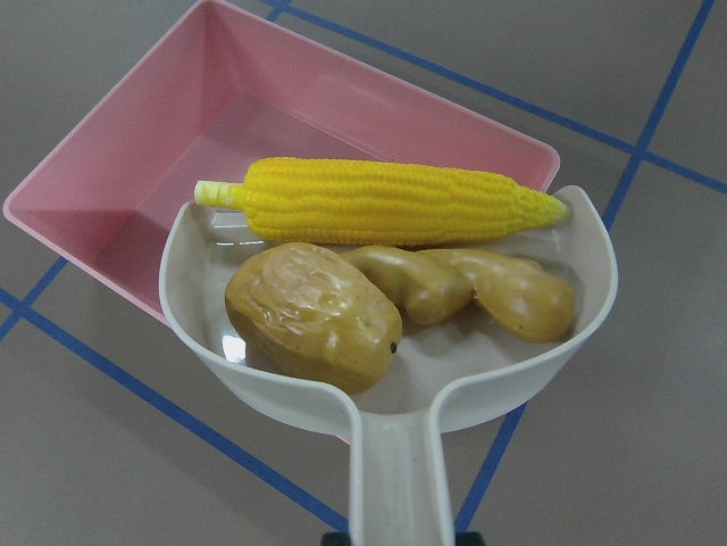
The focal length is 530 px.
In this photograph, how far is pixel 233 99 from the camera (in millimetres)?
523

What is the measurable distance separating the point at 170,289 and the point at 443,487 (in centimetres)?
14.3

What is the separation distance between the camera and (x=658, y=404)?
1.293 ft

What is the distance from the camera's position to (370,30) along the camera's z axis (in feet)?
1.81

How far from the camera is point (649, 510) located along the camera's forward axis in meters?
0.37

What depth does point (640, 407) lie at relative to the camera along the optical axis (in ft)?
1.29

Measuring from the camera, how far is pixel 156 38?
0.57 metres

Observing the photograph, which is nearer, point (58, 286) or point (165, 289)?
point (165, 289)

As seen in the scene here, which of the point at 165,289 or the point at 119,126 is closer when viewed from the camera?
the point at 165,289

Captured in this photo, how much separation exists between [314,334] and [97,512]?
0.946 feet

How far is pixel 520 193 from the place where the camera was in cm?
26.0

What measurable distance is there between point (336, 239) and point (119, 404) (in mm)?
264

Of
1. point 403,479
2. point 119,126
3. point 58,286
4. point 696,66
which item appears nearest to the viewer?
point 403,479

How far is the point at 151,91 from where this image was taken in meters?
0.44

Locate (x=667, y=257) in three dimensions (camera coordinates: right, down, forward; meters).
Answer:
(0.252, -0.015, 0.438)

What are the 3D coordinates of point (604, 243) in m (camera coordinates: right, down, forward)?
(0.109, -0.014, 0.238)

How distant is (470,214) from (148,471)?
31.0 centimetres

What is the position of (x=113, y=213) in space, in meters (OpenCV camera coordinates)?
(-0.220, -0.055, 0.462)

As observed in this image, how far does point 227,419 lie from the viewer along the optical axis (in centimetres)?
40.8

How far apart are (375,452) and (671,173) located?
0.43 metres

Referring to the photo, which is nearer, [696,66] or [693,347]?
[693,347]

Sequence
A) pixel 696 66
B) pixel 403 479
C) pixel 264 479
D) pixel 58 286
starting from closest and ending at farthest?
pixel 403 479 → pixel 264 479 → pixel 58 286 → pixel 696 66

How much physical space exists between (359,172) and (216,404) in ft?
0.81
